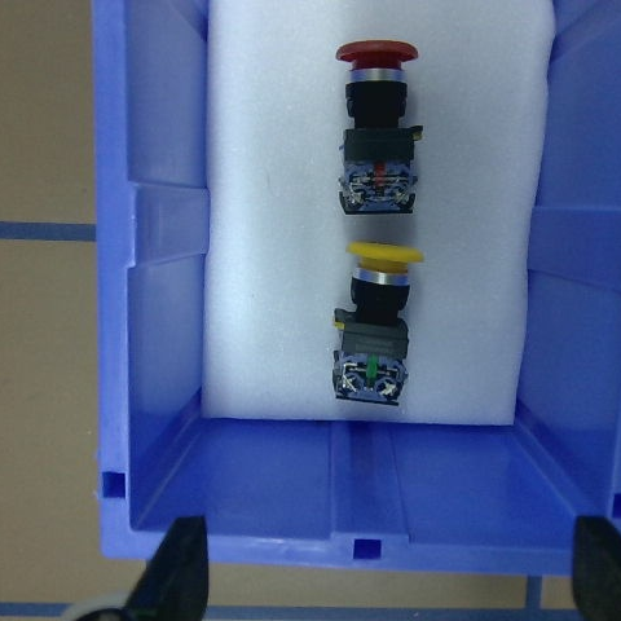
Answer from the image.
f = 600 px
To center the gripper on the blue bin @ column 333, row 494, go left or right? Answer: left
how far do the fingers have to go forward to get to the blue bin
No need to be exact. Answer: 10 centimeters
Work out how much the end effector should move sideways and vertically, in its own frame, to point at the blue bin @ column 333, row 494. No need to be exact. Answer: 2 centimeters left; 3 centimeters down
